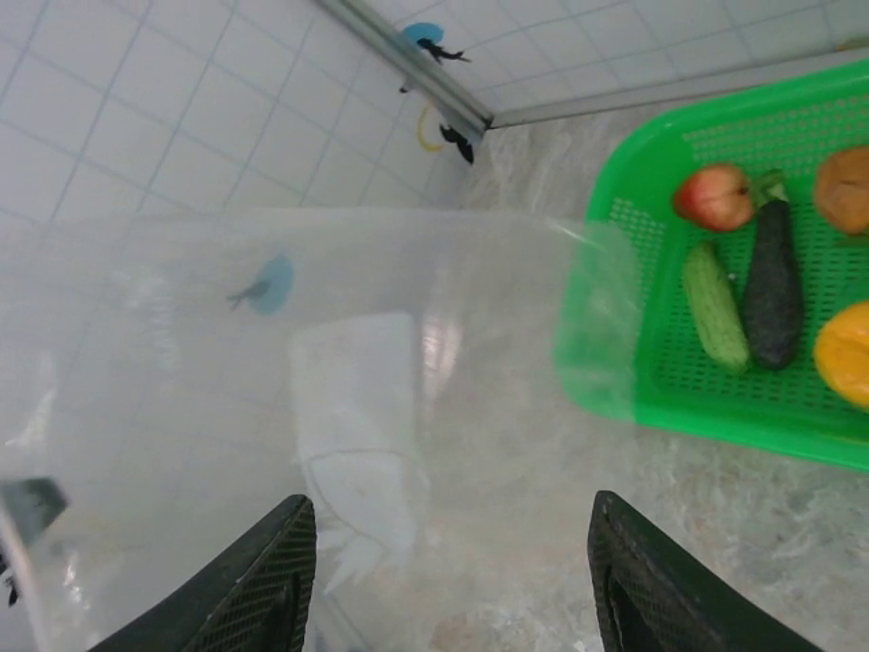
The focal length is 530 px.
Q: How does the arm need to move the fingertips, in the gripper frame, to reach the basket at [785, 125] in millimeters?
A: 253 mm to the right, 36 mm up and 353 mm forward to reach the basket at [785, 125].
Q: How far is it from the fingertips to the green cucumber at [704, 279] in millimeters?
A: About 414 mm straight-line.
